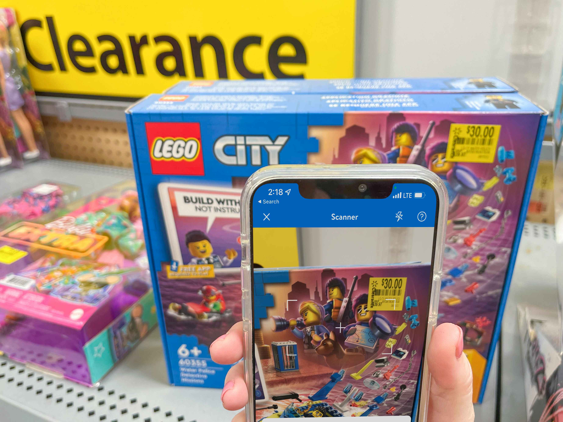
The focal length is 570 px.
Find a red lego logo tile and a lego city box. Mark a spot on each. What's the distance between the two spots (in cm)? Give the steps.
Red lego logo tile: pixel (175, 148), depth ≈ 37.1 cm
Lego city box: pixel (329, 134), depth ≈ 35.9 cm
Gap in the image plane ≈ 10.0 cm
Depth gap = 37.1 - 35.9 = 1.2 cm
Distance = √(gap in the image plane² + depth gap²) = √(10.0² + 1.2²) = 10.1 cm
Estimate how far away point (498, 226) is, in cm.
36.7
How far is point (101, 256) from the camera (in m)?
0.504
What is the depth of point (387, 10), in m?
0.549
